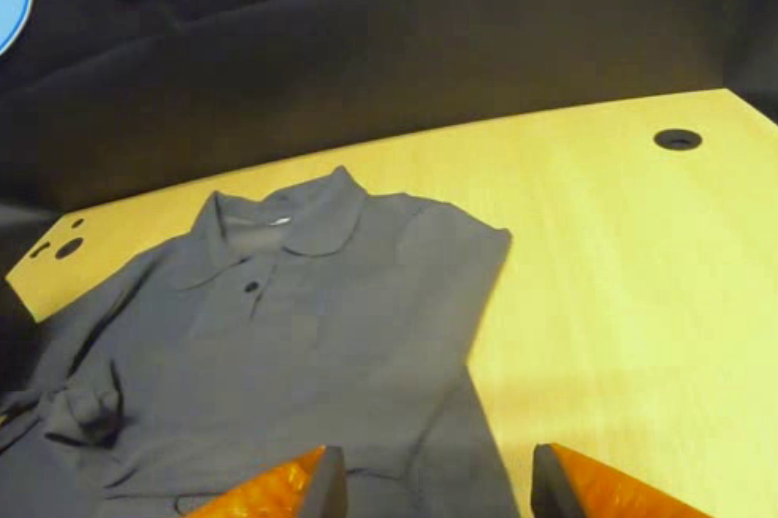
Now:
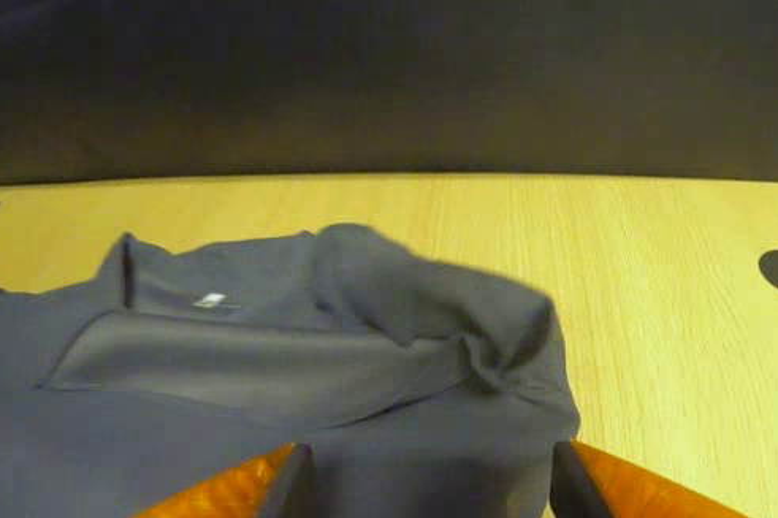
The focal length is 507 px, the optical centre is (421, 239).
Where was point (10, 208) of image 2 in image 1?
[94, 220]
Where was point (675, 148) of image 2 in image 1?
[582, 79]
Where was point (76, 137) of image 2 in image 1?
[158, 142]
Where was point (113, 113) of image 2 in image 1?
[189, 118]
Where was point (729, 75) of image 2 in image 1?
[598, 20]
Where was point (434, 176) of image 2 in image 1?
[423, 131]
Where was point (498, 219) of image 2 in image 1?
[469, 145]
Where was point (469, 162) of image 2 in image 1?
[444, 115]
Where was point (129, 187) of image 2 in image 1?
[199, 180]
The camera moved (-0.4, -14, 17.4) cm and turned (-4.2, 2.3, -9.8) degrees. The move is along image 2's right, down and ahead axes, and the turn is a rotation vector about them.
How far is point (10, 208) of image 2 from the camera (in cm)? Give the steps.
Match in image 1: (94, 220)
Lens distortion: too large to triangulate
Depth by eye ≈ 50.0 cm
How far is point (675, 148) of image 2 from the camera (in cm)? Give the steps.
Match in image 1: (582, 79)
Lens distortion: too large to triangulate
Depth by eye ≈ 38.5 cm
